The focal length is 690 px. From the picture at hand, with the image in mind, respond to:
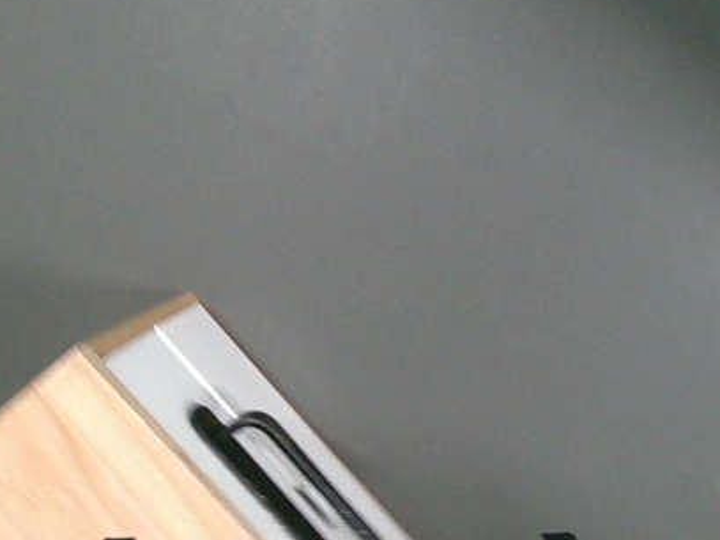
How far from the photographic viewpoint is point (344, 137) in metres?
0.54

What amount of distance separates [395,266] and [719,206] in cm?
26.0

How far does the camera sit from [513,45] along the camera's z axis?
20.77 inches

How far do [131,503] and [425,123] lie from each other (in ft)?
1.12

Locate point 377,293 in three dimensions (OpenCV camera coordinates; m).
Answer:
(0.015, 0.019, 0.554)

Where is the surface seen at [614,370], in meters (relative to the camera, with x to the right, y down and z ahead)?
(0.210, 0.083, 0.551)

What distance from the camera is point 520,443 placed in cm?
56.1

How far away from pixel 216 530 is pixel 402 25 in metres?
0.38

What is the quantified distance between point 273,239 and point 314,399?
13.5 centimetres

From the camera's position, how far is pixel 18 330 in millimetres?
569

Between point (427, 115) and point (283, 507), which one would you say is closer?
point (283, 507)

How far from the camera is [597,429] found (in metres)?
0.56

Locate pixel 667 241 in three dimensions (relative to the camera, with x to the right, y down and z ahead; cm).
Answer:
(24.5, -2.2, 53.7)

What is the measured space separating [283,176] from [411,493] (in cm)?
28.3

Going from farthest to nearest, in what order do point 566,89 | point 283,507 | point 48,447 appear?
point 566,89, point 283,507, point 48,447

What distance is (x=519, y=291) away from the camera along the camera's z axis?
21.57 inches

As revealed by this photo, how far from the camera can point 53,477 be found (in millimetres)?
359

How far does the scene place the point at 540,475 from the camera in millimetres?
563

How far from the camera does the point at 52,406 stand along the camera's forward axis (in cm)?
35.5

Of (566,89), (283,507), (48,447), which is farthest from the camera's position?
(566,89)

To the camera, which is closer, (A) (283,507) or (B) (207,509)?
(B) (207,509)

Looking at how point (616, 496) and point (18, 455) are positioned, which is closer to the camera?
point (18, 455)

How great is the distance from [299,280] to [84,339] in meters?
0.18
